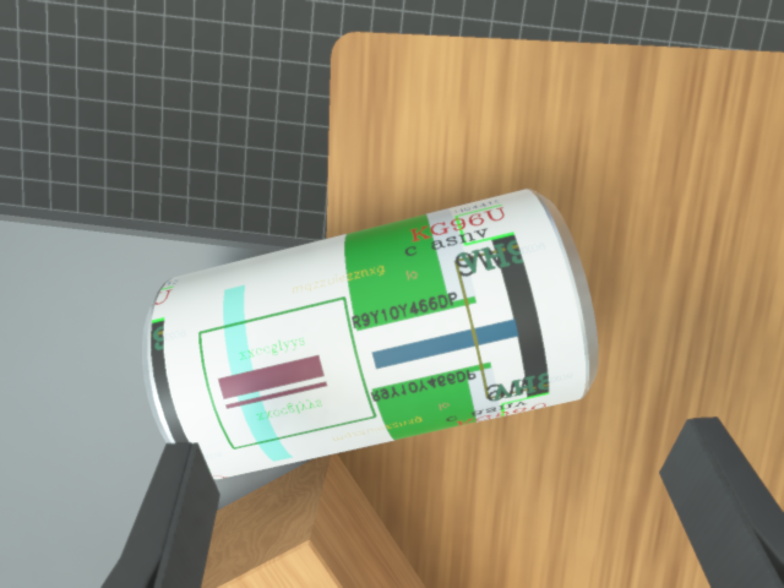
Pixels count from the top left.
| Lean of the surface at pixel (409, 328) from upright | 75° |
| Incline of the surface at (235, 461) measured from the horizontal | 38° |
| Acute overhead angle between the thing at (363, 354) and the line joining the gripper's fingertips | 12° |
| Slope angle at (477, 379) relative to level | 16° |
